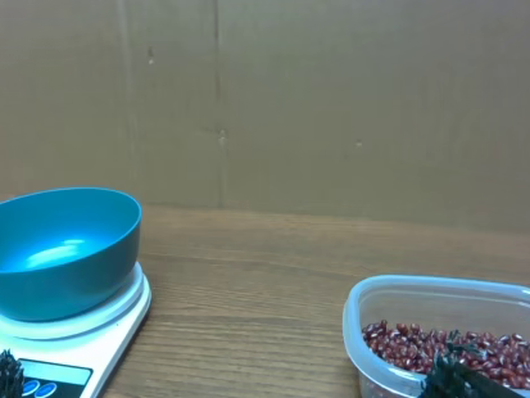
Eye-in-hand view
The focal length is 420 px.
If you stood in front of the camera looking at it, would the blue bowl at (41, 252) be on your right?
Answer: yes
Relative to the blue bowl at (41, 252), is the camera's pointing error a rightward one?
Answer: yes
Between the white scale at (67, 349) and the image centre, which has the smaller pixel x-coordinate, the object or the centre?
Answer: the object
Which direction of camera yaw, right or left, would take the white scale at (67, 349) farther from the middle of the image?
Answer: right
